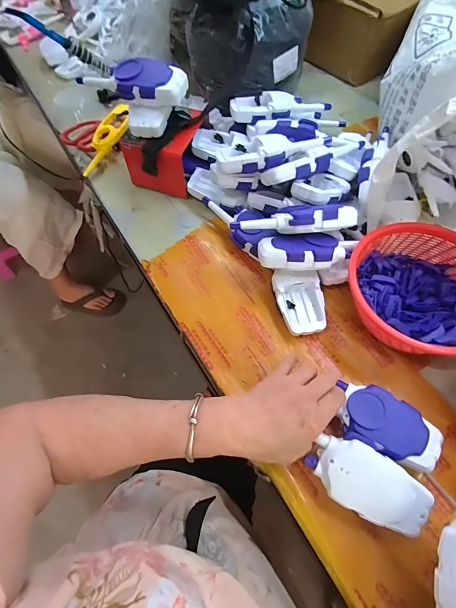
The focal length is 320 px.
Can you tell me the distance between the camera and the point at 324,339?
1.430ft

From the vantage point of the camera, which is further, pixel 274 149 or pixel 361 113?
pixel 361 113

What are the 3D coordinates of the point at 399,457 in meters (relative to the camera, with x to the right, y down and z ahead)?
(0.182, 0.164, 0.338)

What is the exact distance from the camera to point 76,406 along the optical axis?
312 mm

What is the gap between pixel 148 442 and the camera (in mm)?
299

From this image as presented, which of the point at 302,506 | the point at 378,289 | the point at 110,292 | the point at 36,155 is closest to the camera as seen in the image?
the point at 302,506

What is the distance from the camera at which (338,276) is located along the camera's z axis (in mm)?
450

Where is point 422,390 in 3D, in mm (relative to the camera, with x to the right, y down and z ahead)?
(245, 109, 399)

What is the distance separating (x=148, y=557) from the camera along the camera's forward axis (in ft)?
0.826

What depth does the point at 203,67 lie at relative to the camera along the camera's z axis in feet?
2.018

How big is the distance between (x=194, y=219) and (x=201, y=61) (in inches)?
12.89

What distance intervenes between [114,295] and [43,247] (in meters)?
0.308

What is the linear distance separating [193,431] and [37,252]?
925 millimetres

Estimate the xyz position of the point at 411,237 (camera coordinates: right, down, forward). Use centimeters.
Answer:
(25.8, -9.3, 44.5)

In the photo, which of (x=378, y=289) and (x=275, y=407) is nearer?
(x=275, y=407)

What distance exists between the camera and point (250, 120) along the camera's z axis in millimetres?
530

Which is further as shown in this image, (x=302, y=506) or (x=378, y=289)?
(x=378, y=289)

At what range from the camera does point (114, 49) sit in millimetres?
767

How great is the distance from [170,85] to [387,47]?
1.580ft

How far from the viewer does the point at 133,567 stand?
0.781ft

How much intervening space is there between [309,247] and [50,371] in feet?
3.556

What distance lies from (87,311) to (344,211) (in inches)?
42.75

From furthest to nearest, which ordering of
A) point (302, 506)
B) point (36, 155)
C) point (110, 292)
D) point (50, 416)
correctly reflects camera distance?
1. point (110, 292)
2. point (36, 155)
3. point (302, 506)
4. point (50, 416)
